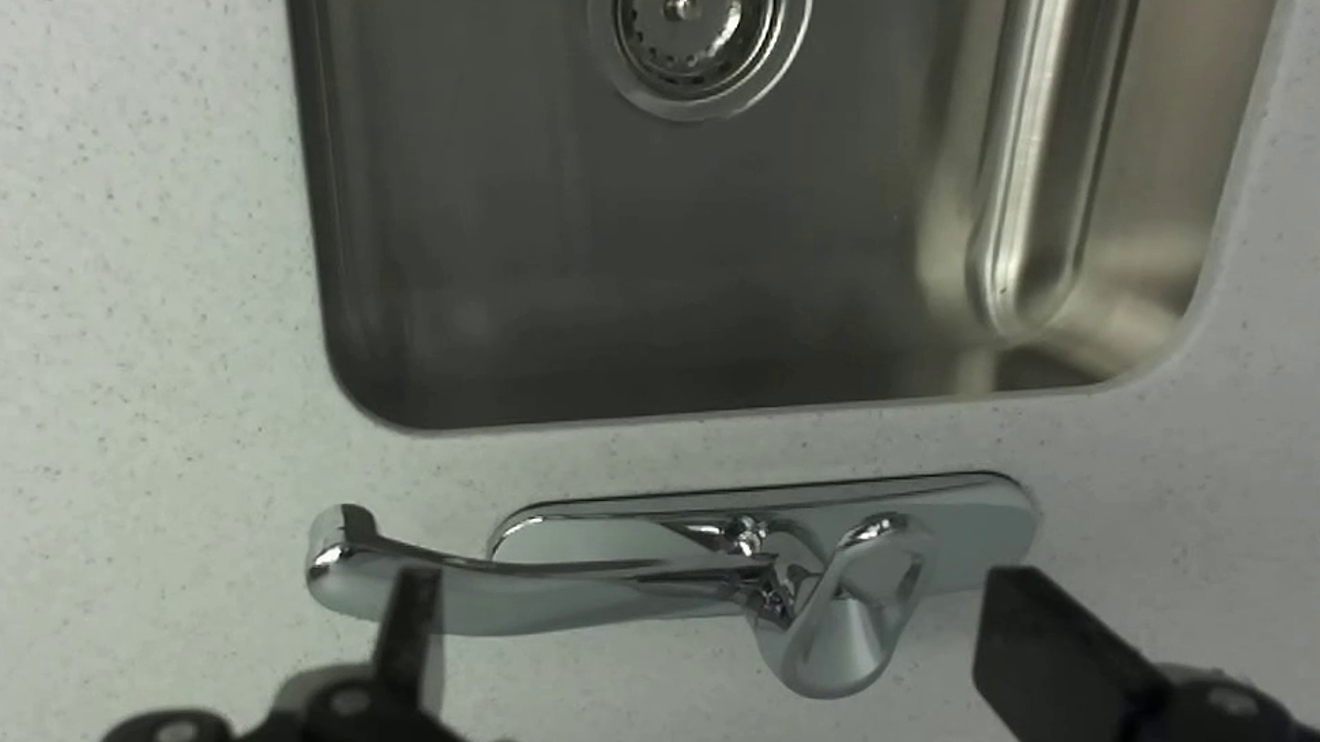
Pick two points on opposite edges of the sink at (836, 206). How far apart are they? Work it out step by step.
Real size ≈ 38.3 cm
Edges: (309, 206), (1222, 206)
Apparent size = 1222 - 309 = 913 px
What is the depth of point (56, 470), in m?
0.42
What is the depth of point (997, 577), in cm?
15.8
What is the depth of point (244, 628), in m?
0.46
